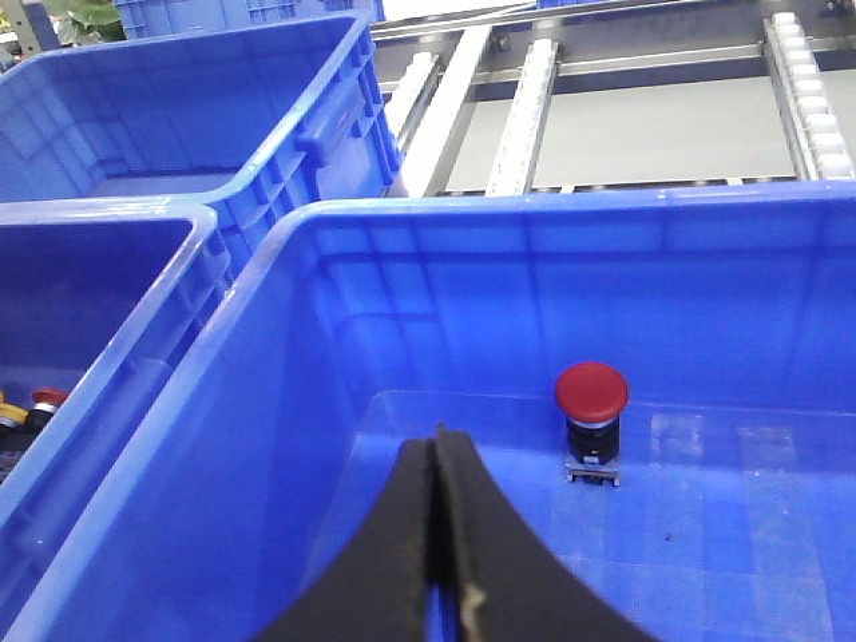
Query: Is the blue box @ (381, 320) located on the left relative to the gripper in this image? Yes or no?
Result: Yes.
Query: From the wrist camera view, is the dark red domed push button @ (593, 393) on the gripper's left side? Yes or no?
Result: No.
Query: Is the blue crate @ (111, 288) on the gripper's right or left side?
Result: Left.
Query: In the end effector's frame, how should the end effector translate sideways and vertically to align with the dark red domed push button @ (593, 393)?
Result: 8.6 centimeters right, 9.8 centimeters down.
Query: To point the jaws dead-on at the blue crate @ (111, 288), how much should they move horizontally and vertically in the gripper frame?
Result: 23.2 centimeters left, 8.6 centimeters down.
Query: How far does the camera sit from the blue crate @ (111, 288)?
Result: 48.2 centimeters.
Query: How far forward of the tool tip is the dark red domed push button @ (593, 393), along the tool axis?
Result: 21.8 centimeters.
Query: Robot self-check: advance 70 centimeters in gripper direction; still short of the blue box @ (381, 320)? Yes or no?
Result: No.
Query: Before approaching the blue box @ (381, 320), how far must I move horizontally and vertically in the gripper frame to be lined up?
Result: 3.3 centimeters left, 9.0 centimeters down.
